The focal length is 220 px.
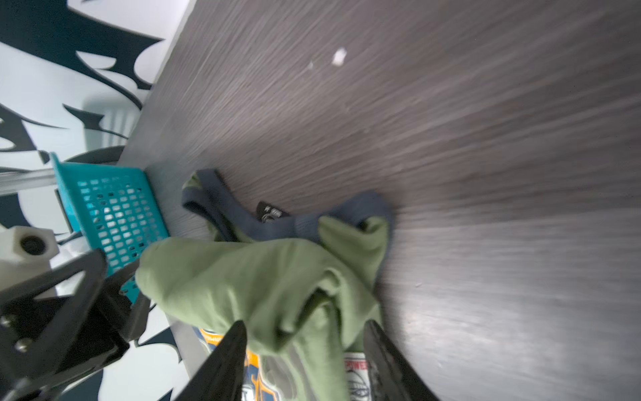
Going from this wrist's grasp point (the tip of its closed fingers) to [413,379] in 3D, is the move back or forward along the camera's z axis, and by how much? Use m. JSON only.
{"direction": "back", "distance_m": 0.030}

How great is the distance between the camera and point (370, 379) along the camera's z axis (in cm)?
9.0

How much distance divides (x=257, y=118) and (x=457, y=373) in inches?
8.12

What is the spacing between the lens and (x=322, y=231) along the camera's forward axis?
5.79 inches

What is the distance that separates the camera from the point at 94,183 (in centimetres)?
33.6

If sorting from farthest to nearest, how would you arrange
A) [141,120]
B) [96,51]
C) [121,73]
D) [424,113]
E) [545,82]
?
[141,120] → [121,73] → [96,51] → [424,113] → [545,82]

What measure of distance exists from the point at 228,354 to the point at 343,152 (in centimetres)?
11.0

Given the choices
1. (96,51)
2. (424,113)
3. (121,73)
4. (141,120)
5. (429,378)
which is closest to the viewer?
(424,113)

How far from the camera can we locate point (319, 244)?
0.149 metres

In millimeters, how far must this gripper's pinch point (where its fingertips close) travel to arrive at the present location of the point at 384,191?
79

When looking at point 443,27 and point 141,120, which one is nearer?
point 443,27

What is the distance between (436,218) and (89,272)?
0.236 m

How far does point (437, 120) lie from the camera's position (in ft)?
0.336

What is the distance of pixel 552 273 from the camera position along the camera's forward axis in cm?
9.0

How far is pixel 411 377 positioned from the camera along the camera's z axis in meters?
0.065

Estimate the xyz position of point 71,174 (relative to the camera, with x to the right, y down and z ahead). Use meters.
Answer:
(-0.334, -0.037, 0.316)

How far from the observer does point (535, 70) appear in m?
0.080

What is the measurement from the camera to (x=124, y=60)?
0.277 metres

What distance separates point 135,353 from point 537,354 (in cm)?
85.7

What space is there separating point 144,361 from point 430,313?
830 millimetres

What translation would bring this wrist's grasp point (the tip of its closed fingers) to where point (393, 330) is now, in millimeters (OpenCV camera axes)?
(58, 29, 54)

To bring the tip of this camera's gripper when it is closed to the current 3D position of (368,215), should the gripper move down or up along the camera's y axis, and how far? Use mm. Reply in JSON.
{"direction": "up", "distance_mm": 43}

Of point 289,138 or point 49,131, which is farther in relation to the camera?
point 49,131

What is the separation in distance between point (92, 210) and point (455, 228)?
43.9 cm

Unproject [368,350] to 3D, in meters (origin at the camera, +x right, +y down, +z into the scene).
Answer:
(0.025, 0.057, 0.092)

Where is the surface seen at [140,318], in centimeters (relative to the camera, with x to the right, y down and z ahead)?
(-15.9, 10.3, 21.2)

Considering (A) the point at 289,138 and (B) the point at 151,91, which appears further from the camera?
(B) the point at 151,91
